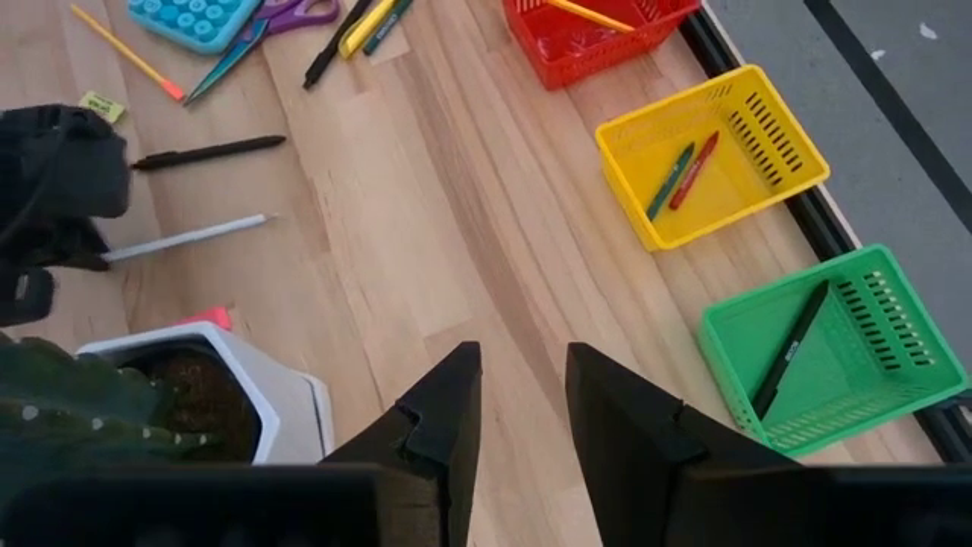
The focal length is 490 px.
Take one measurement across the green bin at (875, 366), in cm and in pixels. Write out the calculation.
True span ≈ 15.5 cm
Opposite edges: (724, 393), (927, 313)
Span in the image = √((927 − 724)² + (393 − 313)²) = 218 px
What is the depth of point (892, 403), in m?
0.347
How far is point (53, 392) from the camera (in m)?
0.170
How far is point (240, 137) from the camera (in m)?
0.462
